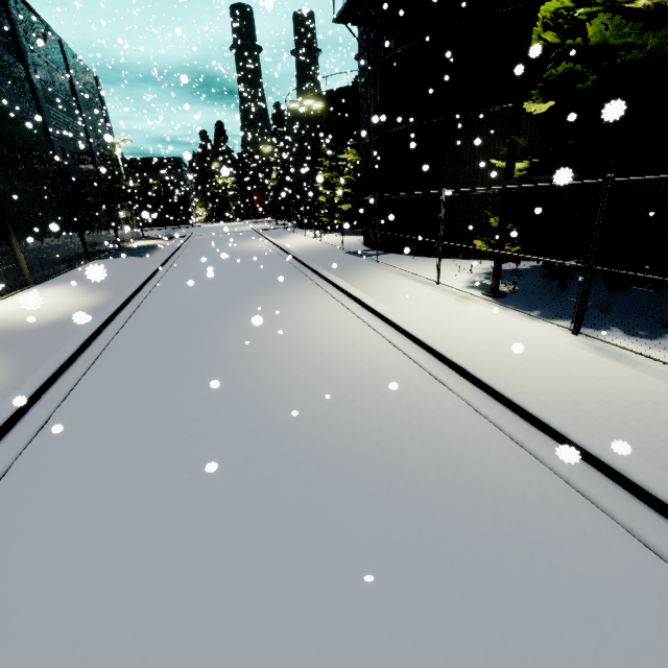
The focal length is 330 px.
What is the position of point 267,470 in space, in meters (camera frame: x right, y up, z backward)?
(-0.84, -1.73, -4.23)

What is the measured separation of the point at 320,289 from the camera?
12664 mm

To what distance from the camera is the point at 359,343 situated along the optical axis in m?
7.75

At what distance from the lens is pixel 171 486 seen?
13.4 feet

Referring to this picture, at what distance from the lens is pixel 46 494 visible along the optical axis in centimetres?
408

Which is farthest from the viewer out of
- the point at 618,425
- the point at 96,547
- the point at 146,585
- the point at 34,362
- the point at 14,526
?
the point at 34,362

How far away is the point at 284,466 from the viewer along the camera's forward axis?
14.1ft

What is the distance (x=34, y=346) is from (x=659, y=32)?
1570cm

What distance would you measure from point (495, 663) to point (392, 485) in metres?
1.68

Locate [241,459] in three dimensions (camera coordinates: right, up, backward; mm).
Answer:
(-1229, -1674, -4445)

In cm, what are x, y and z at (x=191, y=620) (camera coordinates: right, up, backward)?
(-117, -236, -275)

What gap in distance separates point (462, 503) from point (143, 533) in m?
3.41

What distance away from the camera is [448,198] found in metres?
15.5

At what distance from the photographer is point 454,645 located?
8.17ft

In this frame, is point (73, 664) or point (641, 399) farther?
point (641, 399)

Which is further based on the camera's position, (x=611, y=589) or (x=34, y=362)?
(x=34, y=362)

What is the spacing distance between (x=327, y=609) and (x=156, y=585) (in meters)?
1.58

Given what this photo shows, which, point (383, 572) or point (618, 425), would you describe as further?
point (618, 425)

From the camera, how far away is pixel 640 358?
242 inches

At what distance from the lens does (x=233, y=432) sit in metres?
4.96

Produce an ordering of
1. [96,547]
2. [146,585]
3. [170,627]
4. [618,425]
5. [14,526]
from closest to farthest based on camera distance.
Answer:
[170,627]
[146,585]
[96,547]
[14,526]
[618,425]

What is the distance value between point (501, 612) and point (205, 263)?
2067 cm

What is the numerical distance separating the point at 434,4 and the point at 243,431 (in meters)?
17.9
